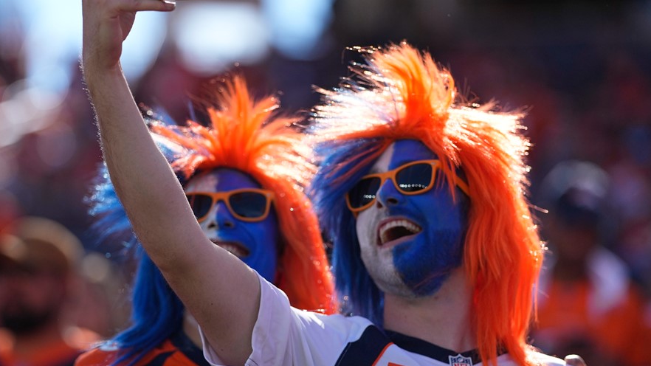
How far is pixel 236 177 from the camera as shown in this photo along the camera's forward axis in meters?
5.81

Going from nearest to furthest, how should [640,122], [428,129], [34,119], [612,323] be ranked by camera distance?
[428,129], [612,323], [640,122], [34,119]

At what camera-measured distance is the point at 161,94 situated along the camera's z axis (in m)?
21.1

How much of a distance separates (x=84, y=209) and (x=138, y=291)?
11.5 meters

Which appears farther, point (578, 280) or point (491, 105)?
point (578, 280)

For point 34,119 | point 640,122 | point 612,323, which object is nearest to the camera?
point 612,323

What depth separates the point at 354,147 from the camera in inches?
210

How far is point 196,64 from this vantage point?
2263 cm

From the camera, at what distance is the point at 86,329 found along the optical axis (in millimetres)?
11749

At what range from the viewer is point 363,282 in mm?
5337

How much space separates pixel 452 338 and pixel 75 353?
119 inches

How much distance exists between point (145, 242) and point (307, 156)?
2.01 m

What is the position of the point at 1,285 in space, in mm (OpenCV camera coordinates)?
(-1326, 419, 8334)

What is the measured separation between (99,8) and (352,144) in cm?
150

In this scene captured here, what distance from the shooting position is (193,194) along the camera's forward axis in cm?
574

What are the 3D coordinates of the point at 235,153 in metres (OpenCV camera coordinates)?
(-0.26, -0.09, 5.91)

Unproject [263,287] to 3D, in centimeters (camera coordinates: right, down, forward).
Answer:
(-13, 22, 430)

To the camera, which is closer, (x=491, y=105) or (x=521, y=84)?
(x=491, y=105)

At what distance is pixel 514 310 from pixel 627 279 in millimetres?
4913

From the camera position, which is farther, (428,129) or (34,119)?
(34,119)

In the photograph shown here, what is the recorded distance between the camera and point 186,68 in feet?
71.5

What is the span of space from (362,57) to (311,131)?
0.27m

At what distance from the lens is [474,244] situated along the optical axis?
5.05 meters
